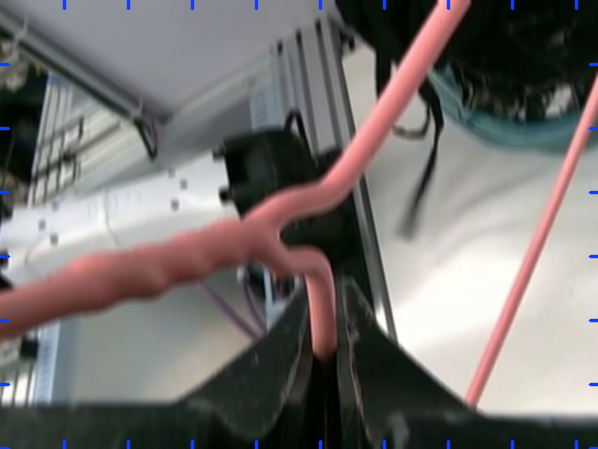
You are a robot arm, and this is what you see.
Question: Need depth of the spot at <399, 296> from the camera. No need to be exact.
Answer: Roughly 528 millimeters

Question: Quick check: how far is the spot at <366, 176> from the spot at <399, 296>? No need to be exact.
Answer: Roughly 140 millimeters

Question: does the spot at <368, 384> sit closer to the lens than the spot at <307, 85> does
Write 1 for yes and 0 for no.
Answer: 1

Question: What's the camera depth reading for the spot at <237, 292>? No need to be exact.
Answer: Roughly 645 millimeters

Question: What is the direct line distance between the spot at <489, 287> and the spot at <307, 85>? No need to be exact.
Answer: Roughly 350 millimeters

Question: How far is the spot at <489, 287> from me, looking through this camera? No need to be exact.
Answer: Roughly 480 millimeters

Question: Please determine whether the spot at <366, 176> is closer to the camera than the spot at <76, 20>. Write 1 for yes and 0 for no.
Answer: 1

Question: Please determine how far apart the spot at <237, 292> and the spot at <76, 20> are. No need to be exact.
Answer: Roughly 376 millimeters

